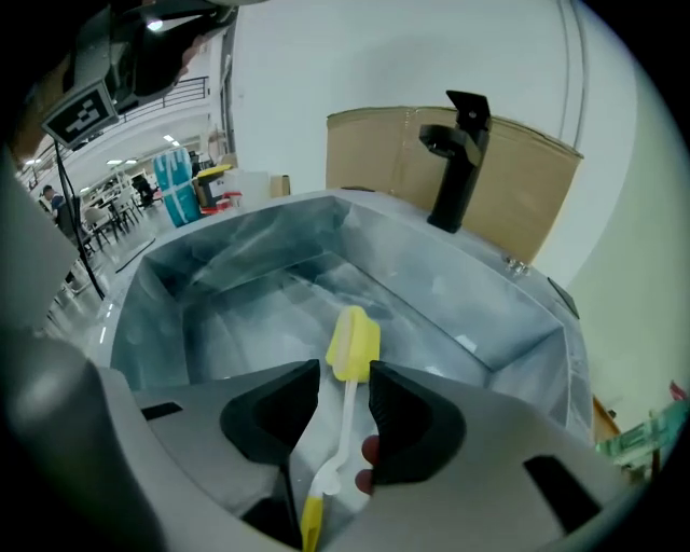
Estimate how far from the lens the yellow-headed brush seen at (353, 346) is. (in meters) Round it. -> 0.16 meters
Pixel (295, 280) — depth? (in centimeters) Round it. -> 28 centimeters
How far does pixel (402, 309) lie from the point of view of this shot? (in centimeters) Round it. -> 27 centimeters
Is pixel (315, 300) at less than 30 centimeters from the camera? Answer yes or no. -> yes
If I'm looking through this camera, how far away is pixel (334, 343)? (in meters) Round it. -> 0.17 meters
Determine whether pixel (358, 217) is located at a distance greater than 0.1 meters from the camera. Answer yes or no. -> yes
